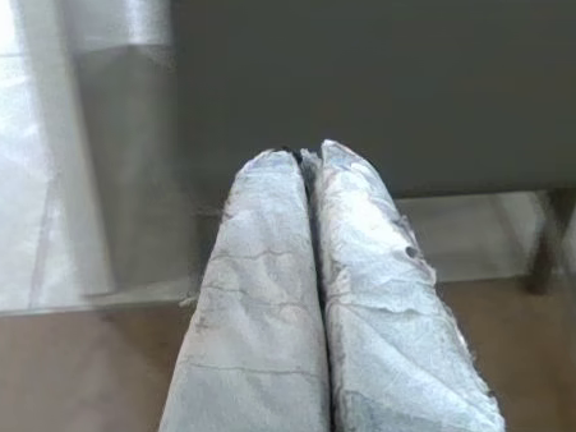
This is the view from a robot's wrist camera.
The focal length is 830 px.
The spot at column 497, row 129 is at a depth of 31.7 cm.
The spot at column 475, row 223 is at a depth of 110.8 cm.
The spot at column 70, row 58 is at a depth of 79.1 cm.
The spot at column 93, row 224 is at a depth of 92.7 cm.
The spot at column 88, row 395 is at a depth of 89.4 cm.
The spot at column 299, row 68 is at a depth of 28.8 cm.
